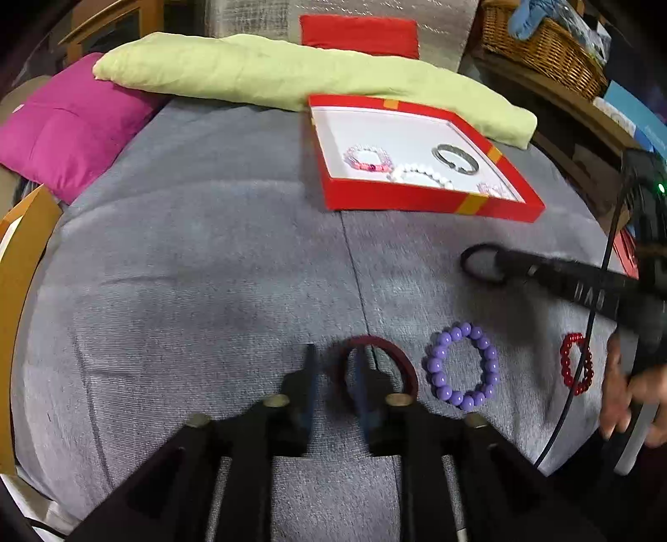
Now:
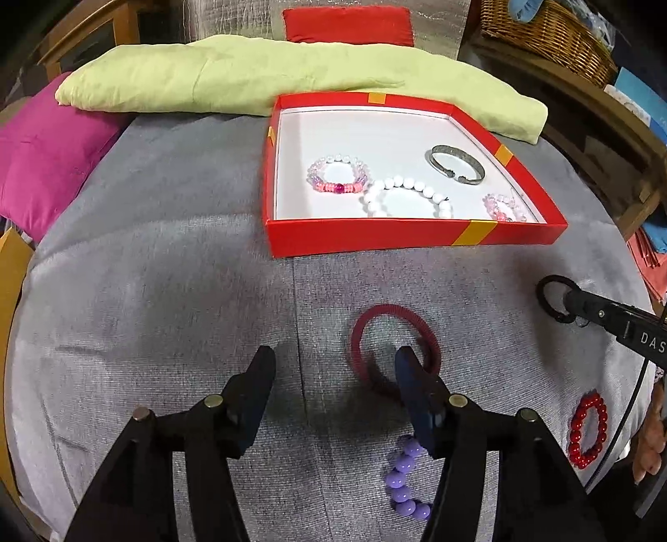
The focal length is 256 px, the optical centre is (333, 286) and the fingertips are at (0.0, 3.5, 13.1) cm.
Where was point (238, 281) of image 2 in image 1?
[300, 223]
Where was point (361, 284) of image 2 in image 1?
[393, 231]
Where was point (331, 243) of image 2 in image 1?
[372, 201]
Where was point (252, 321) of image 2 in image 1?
[316, 249]
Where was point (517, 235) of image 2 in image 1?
[504, 210]
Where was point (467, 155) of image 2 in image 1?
[464, 153]
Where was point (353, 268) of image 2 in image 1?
[386, 220]
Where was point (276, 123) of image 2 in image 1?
[312, 116]
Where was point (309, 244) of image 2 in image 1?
[356, 200]
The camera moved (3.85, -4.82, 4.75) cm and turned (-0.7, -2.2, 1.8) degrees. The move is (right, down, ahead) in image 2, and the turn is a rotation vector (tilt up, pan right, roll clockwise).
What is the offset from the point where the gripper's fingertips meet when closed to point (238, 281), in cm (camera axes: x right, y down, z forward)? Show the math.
Match in image 1: (300, 223)
Lens distortion: small
Without the rotation = (300, 223) rotated by (0.7, 2.2, -1.8) degrees = (308, 221)
Disparity in x = 308 - 238 = 70 px
Pixels from centre = 308 - 333 = -25 px
Depth = (focal length × move right - pixels from centre × move ahead) / disparity = (256 × 3.85 - (-25) × 4.75) / 70 = (985.6 - (-118.75)) / 70 = 1104.35 / 70 = 15.8 cm
Right of the camera ≈ -6.1 cm
Down from the camera ≈ -0.3 cm
Offset = (right, down, depth) - fingertips = (-6.1, -0.3, 15.8) - (0.0, 3.5, 13.1) = (-6.1, -3.8, 2.7) cm
Between the fingers? no
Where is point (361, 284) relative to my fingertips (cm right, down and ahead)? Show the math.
Match in image 1: (393, 231)
Lens distortion: small
Without the rotation = (393, 231) rotated by (0.7, 2.2, -1.8) degrees = (402, 225)
Disparity in y = 225 - 284 = -59 px
Pixels from centre = 225 - 286 = -61 px
Depth = (focal length × move down - pixels from centre × move ahead) / disparity = (256 × (-4.82) - (-61) × 4.75) / (-59) = (-1233.92 - (-289.75)) / (-59) = -944.17 / (-59) = 16.0 cm
Right of the camera = (x - centre x) × depth / focal length = (361 - 333) × 16.0 / 256 = 1.8 cm
Down from the camera = (y - centre y) × depth / focal length = (284 - 286) × 16.0 / 256 = -0.1 cm
Offset = (right, down, depth) - fingertips = (1.8, -0.1, 16.0) - (0.0, 3.5, 13.1) = (1.8, -3.6, 2.9) cm
Between the fingers? no
